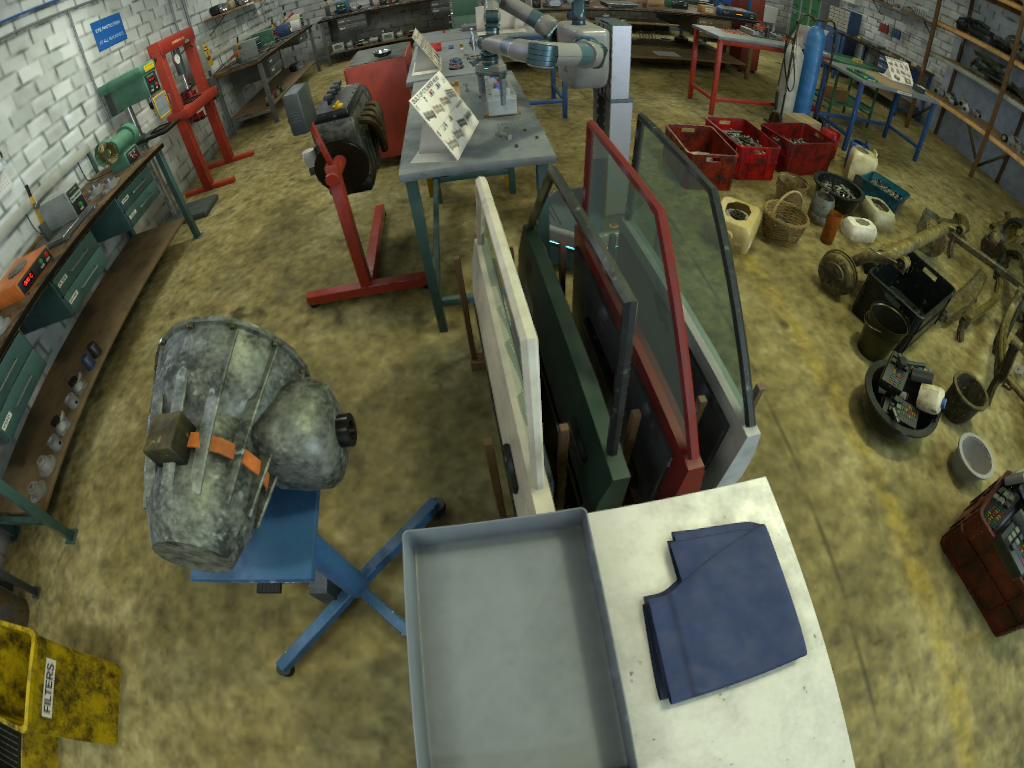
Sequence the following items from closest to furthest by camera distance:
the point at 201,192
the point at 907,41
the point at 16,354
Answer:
1. the point at 16,354
2. the point at 201,192
3. the point at 907,41

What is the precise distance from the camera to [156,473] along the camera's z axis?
693 millimetres

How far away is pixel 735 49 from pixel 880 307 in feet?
18.618

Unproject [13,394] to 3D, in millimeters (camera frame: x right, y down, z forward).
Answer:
(-2348, 49, 1424)

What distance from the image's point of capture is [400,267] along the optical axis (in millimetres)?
2737

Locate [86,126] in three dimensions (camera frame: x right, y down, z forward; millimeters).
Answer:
(-3369, -2039, 2402)

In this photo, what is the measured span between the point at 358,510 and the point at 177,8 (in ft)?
18.910

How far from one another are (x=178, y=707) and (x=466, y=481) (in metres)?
1.520

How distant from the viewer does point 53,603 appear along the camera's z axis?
57.34 inches

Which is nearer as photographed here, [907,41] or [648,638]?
[648,638]

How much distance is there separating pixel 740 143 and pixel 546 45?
2.630m

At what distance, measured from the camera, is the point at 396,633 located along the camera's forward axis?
1491 mm

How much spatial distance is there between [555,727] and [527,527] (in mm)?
369

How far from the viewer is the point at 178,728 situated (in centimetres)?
120.2

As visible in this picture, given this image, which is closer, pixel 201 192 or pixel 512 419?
pixel 512 419

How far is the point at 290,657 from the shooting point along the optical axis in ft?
4.461

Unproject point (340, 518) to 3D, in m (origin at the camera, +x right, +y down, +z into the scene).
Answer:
(-0.672, 0.527, 1.776)

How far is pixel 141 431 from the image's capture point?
6.876 feet

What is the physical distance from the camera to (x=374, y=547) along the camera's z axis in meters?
1.697

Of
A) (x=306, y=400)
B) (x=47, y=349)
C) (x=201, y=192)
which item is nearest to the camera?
(x=306, y=400)

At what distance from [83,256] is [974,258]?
6431 millimetres

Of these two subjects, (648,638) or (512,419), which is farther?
(512,419)

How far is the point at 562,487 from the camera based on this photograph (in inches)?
59.10
